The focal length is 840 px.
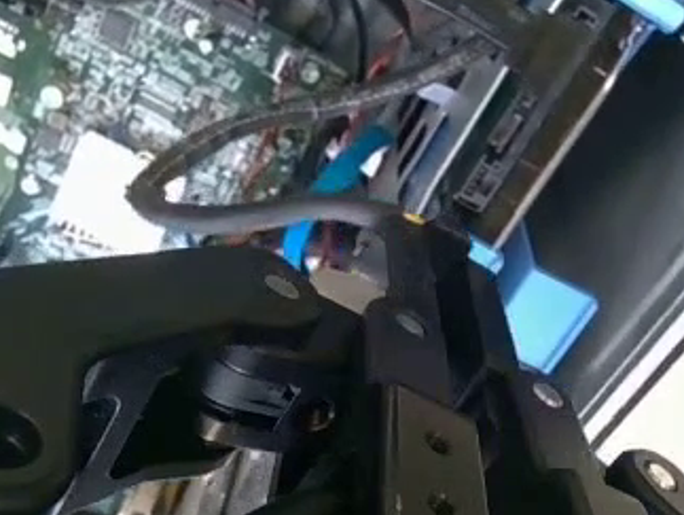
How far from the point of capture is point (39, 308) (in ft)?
0.29

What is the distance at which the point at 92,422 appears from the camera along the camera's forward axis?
0.312ft

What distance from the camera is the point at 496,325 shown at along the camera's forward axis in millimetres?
139

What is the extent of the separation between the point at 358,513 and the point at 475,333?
0.189 feet

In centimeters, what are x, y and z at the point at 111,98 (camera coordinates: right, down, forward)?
(-9.1, -6.2, 34.4)

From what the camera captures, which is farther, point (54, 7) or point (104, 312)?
point (54, 7)

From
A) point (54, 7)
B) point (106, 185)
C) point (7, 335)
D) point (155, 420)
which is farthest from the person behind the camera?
point (106, 185)

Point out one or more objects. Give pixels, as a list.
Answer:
- disk wire [204, 145]

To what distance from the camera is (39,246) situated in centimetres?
37.7

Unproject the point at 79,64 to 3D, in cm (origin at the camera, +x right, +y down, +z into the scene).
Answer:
(-10.2, -7.5, 33.9)

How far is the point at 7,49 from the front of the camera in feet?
1.11

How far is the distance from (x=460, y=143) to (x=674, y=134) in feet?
0.28

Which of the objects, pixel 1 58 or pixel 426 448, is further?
pixel 1 58

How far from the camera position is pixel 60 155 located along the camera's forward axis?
35.7cm

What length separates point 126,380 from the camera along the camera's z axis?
0.311 feet

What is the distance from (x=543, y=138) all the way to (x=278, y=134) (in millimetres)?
157

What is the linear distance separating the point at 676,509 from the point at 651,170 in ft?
0.57

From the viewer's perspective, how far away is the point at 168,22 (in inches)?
12.96
